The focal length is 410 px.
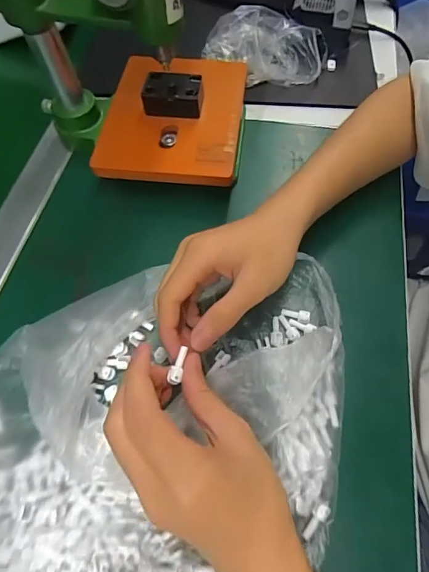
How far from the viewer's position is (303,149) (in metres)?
0.412

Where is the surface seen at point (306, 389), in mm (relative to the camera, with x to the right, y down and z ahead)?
(64, 69, 290)

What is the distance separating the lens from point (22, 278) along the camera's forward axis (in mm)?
408

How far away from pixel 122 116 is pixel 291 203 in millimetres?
202

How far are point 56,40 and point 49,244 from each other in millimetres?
190

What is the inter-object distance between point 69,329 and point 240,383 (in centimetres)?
14.1

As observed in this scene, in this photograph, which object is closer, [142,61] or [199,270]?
[199,270]

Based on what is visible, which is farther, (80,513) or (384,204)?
(384,204)

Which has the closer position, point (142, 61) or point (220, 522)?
point (220, 522)

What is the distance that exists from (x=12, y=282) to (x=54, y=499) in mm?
199

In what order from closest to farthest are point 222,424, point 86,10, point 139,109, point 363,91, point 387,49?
point 222,424, point 86,10, point 139,109, point 363,91, point 387,49

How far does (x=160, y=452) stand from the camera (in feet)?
0.707

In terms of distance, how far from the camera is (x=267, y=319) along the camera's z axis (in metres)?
0.345

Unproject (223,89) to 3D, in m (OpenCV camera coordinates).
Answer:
(0.010, -0.206, 0.397)

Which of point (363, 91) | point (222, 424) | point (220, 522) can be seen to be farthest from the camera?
point (363, 91)

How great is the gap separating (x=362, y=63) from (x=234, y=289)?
14.32 inches

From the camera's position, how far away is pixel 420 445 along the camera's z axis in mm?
385

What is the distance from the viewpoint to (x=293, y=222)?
29.4 centimetres

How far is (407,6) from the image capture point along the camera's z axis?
0.810 m

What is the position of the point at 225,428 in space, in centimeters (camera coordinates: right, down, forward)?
(0.8, 8.1, 25.2)

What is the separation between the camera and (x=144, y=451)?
0.218 meters

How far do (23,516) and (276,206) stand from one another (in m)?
0.262

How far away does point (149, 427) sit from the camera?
218mm
